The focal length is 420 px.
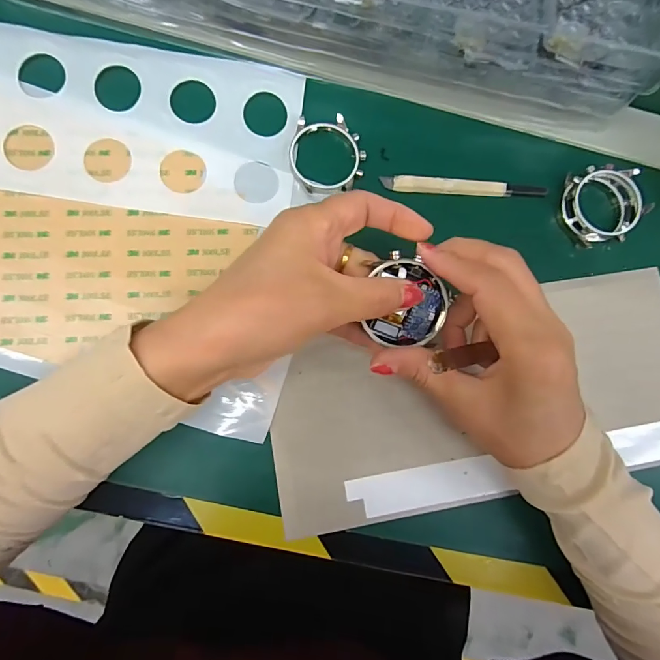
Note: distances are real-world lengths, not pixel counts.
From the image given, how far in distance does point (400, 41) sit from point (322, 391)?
0.23m

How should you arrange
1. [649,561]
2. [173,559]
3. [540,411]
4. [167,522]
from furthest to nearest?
[173,559]
[167,522]
[649,561]
[540,411]

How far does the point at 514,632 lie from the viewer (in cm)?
98.4

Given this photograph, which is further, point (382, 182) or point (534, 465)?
point (382, 182)

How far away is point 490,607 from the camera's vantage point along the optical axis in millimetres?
1020

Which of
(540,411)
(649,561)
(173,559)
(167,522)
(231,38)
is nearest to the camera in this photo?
(540,411)

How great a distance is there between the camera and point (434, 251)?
20.3 centimetres

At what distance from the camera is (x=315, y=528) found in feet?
0.81

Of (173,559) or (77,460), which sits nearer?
(77,460)

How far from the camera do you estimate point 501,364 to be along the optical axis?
18.9 centimetres

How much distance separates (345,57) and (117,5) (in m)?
0.14

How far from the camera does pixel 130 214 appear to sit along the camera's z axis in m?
0.26

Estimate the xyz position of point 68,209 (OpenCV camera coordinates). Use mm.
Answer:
(-161, -75, 259)

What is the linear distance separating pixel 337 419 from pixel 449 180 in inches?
6.78

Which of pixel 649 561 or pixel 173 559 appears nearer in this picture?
pixel 649 561

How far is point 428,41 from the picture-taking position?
267mm

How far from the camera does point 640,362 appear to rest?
0.928 ft

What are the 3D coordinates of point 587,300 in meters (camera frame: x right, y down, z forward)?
(0.174, -0.020, 0.283)

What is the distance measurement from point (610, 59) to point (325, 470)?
30.8cm

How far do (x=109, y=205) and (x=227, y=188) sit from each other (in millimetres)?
73

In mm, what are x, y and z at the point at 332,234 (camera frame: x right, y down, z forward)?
(1, -45, 198)

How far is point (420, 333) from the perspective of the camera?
21.6 cm

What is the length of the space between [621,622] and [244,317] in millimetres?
254
